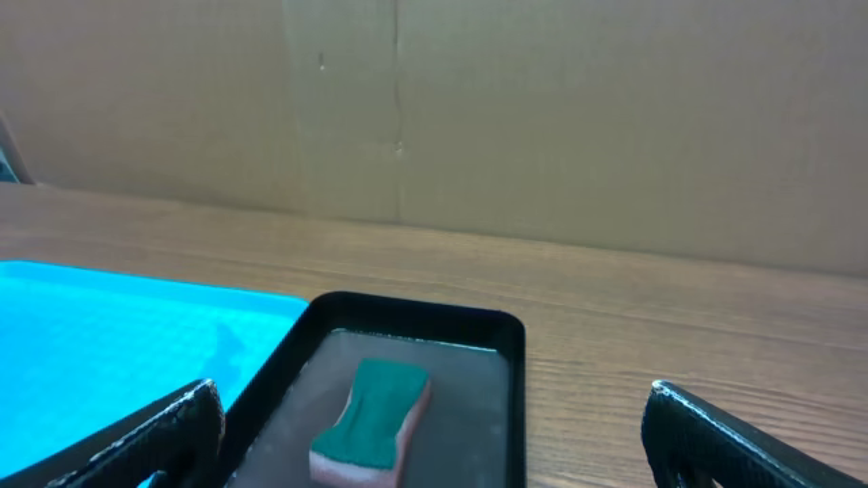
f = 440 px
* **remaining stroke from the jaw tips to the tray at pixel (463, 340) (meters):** 0.25
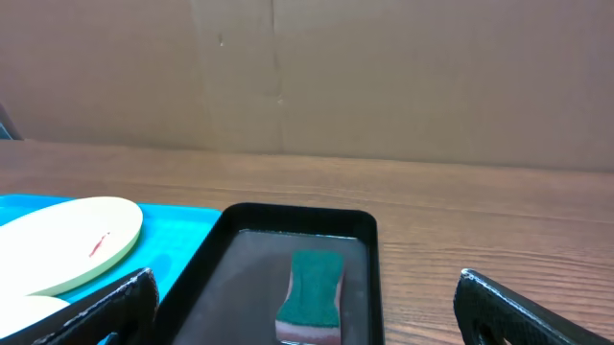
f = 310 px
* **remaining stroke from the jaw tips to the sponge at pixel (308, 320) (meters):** 0.11
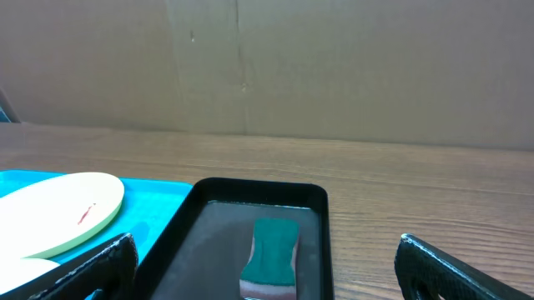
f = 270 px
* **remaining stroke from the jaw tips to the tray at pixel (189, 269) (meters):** 0.15
